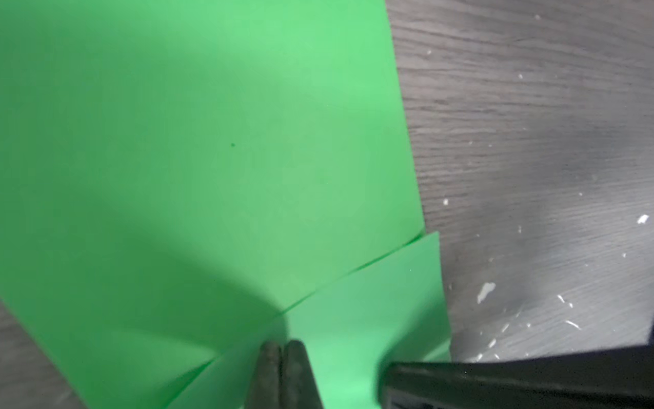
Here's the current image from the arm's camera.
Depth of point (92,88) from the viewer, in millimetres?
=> 59 millimetres
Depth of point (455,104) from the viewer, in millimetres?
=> 114 millimetres
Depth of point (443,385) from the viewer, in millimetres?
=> 109 millimetres
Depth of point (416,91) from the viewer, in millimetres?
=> 104 millimetres
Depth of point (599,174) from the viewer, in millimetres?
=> 179 millimetres
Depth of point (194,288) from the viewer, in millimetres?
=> 83 millimetres
